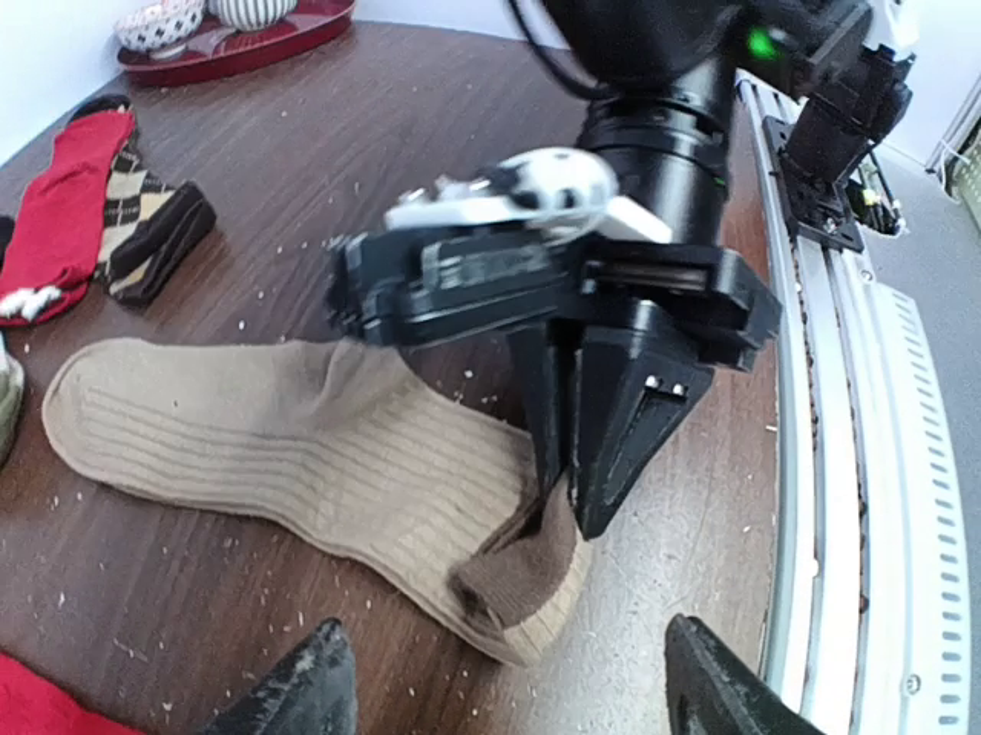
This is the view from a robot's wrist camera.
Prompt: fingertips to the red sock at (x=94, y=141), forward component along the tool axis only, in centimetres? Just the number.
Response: 26.9

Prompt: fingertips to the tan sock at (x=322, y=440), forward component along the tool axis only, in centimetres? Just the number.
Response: 10.8

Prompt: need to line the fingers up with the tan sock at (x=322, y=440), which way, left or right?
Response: left

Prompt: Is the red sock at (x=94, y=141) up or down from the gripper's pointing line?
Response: up

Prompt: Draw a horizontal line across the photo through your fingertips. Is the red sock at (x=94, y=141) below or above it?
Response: above

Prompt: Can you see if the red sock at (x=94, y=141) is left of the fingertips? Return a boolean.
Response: true

